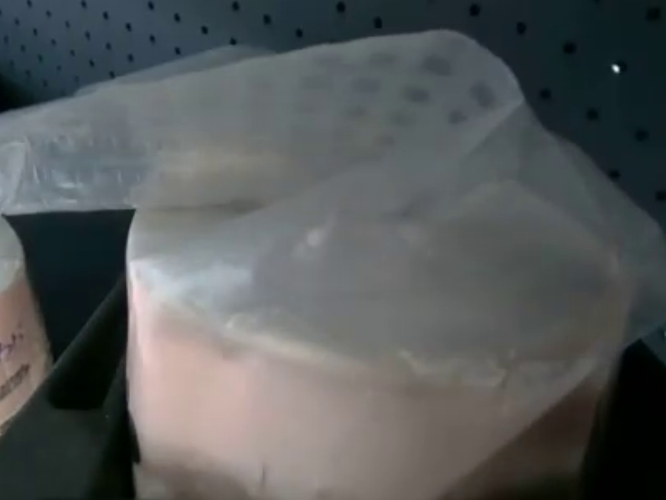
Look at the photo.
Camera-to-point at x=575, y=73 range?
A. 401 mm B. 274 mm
B. 274 mm

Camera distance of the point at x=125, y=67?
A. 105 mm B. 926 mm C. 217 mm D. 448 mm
D. 448 mm

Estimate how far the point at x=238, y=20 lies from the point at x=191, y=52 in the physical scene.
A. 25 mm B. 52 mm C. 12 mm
B. 52 mm

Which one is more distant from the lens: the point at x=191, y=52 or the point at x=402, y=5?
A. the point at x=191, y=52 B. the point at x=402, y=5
A. the point at x=191, y=52

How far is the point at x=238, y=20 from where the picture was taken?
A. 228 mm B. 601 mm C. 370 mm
C. 370 mm

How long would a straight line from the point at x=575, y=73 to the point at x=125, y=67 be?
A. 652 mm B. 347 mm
B. 347 mm

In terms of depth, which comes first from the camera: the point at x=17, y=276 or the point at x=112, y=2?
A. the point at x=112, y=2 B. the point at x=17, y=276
B. the point at x=17, y=276

